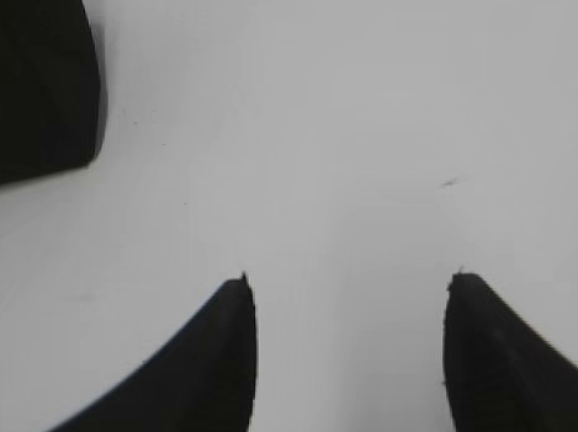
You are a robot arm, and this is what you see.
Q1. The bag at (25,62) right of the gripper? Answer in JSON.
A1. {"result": false}

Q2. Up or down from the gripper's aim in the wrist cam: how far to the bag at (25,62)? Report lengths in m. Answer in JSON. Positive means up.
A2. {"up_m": 0.004}

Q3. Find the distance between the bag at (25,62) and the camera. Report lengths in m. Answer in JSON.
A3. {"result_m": 0.333}

